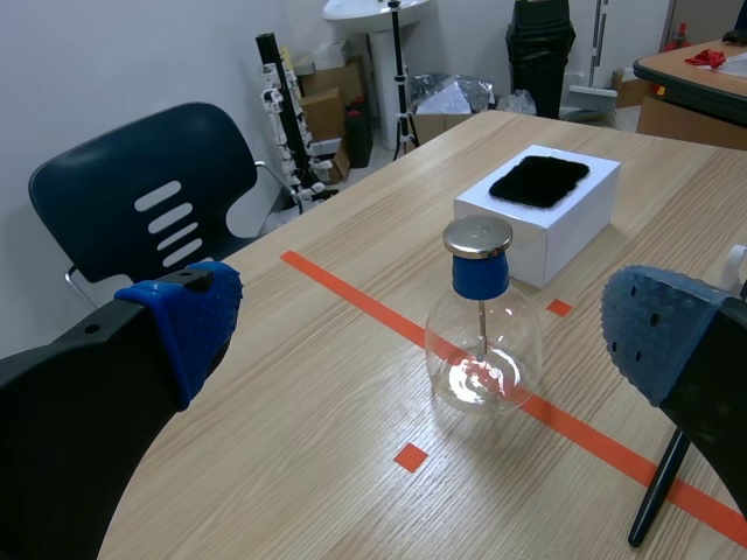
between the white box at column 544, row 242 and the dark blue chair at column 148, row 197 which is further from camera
dark blue chair
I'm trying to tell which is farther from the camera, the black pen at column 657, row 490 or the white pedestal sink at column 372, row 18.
white pedestal sink
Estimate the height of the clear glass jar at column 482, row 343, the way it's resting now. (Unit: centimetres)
15.4
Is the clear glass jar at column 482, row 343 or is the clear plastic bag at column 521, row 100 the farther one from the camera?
clear plastic bag
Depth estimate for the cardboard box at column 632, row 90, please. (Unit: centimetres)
247.6
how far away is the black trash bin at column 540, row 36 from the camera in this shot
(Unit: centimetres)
219.8
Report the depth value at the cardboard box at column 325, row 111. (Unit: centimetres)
234.5
